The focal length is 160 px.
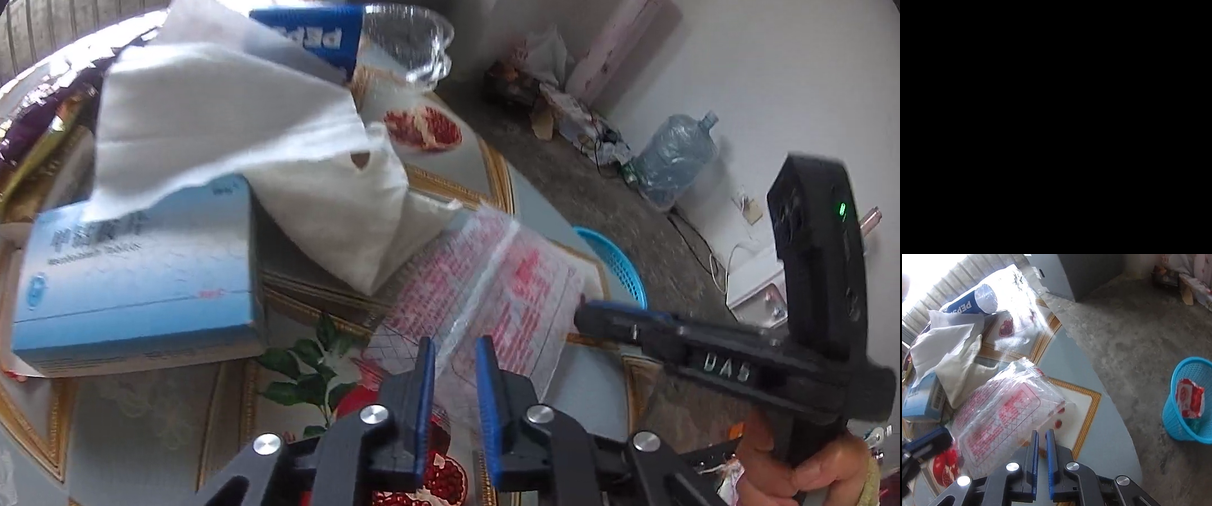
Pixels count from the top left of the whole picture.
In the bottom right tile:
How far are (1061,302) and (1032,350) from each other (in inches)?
37.72

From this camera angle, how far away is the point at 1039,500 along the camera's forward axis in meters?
0.103

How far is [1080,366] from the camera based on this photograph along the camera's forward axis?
0.155m

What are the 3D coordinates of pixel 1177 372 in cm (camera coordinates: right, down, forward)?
(33.9, -3.2, 35.5)

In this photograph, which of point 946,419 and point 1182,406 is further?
point 1182,406

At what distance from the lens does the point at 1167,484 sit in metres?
0.375

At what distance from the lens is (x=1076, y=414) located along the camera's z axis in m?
0.131

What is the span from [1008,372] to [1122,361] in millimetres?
609

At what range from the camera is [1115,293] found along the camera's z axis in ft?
2.926

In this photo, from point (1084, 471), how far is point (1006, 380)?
0.119 meters

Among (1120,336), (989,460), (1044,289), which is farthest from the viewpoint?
(1044,289)

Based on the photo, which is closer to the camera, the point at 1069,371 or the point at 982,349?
the point at 1069,371

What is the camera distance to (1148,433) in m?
0.494

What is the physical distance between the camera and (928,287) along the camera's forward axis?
1.369 metres

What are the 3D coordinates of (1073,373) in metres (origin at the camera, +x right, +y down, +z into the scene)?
(0.016, -0.007, 0.153)

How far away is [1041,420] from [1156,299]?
106.8 cm

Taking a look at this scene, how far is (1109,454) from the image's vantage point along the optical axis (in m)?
0.108

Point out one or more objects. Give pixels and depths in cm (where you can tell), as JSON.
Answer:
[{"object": "window", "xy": [910, 255]}, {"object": "rough grey concrete floor", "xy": [1131, 335], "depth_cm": 70.9}, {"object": "grey cabinet", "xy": [1074, 270], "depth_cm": 78.1}]
